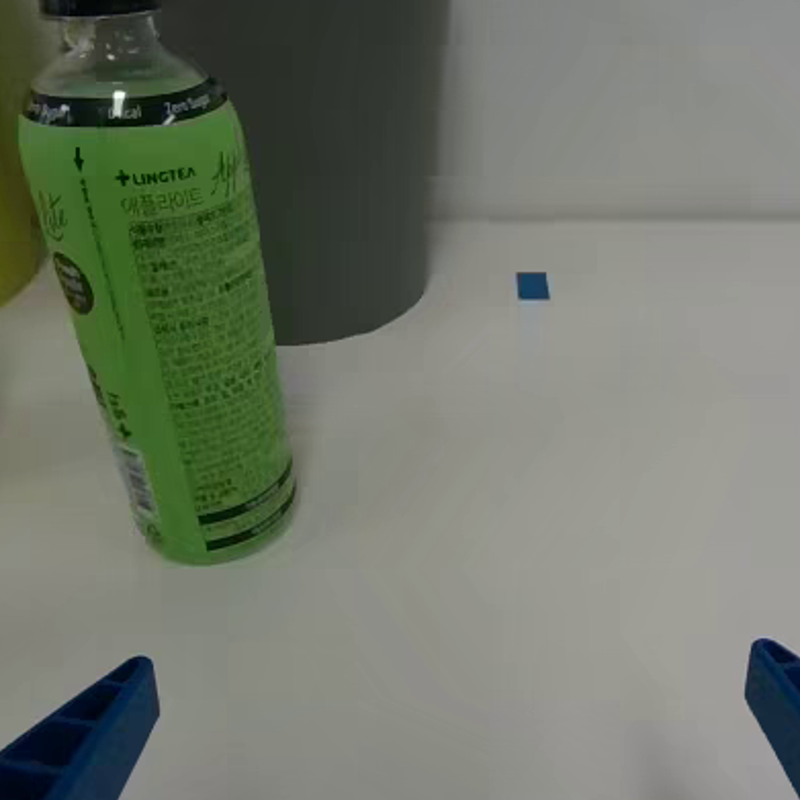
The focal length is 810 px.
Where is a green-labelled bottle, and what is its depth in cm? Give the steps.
Pixel: (154, 244)
Opposite edges: (52, 261), (254, 202)
Apparent span = sqrt((254 - 52)**2 + (261 - 202)**2) = 210 px
Actual span ~ 6.2 cm
Distance from the camera = focal length * actual span / apparent span = 810 * 6.2 / 210 = 23.9 cm
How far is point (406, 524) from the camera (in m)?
0.325
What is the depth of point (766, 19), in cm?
51.8
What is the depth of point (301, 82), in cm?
35.0
